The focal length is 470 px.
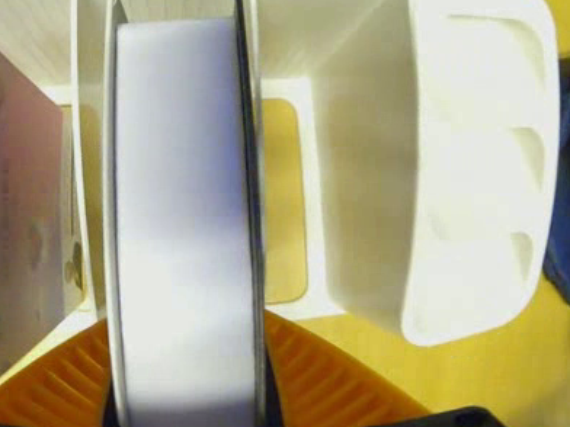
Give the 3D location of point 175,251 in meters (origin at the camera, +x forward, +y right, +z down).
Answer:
(0.106, -0.025, 0.011)

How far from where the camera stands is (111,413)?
95mm

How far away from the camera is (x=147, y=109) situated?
10.9 centimetres

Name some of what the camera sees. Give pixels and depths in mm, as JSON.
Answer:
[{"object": "white bookshelf", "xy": [370, 141], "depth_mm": 292}, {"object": "thick book", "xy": [186, 243], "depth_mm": 107}]

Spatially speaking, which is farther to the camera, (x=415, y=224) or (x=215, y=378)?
(x=415, y=224)

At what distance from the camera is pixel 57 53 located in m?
0.263

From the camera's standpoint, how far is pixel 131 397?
0.099m

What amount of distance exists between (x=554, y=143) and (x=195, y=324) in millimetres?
251

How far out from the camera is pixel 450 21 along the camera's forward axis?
228 millimetres

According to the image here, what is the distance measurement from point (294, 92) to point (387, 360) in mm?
309

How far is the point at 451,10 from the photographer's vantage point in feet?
0.730

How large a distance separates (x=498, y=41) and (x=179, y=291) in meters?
0.242

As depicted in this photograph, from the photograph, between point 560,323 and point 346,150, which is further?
point 560,323

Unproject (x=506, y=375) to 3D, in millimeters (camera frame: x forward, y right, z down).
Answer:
(490, 273, 233)

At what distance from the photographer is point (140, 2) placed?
205 millimetres

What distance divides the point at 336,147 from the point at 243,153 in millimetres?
245

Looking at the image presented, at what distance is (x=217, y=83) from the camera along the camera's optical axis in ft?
0.372

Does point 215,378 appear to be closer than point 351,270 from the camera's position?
Yes
